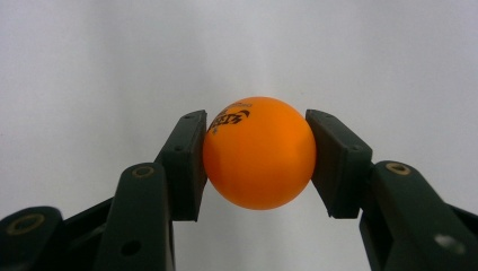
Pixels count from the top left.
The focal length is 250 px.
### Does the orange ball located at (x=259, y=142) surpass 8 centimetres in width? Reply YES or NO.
NO

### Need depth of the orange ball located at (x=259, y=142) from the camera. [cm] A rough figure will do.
8 centimetres

